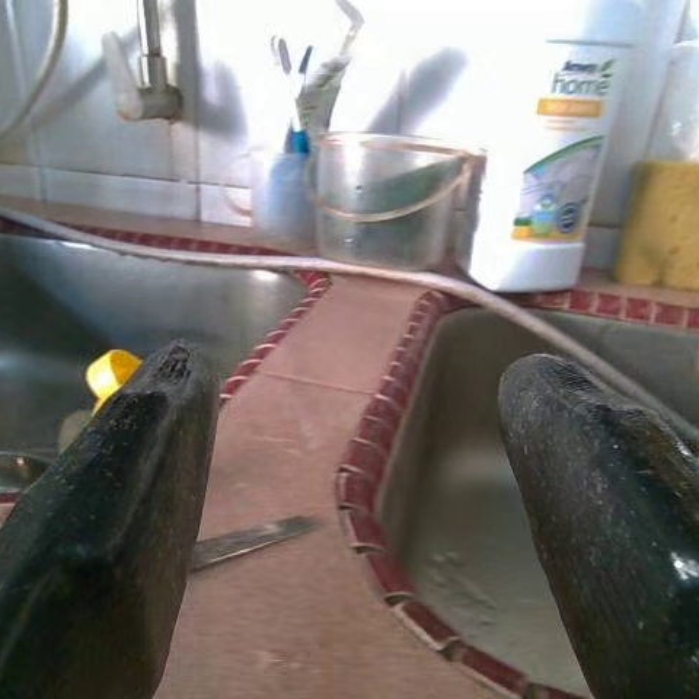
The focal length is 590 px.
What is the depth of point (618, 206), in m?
0.46
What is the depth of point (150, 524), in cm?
6.4
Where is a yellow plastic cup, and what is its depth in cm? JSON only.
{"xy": [111, 370], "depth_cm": 37.0}
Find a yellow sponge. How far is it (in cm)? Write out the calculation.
Position in the image: (680, 207)
Edge pixels: (664, 286), (688, 163)
Size in pixels = √((688 − 664)² + (286 − 163)²) = 125 px
Actual size ≈ 8.9 cm
Depth = focal length × actual size / size in pixels = 590 × 8.9 / 125 = 42.0 cm
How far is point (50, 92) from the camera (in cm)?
58.2
